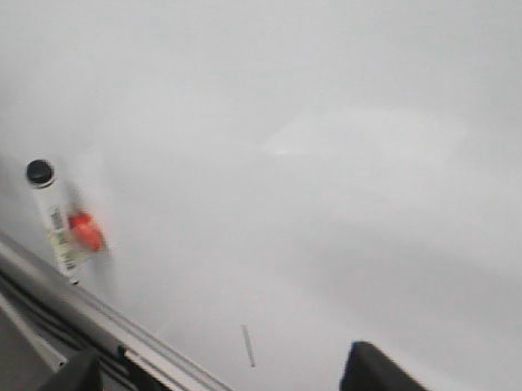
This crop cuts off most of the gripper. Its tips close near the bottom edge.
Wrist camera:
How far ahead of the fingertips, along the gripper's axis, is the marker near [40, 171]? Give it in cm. ~20 centimeters
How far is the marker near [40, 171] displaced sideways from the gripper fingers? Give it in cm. left: 10 centimeters
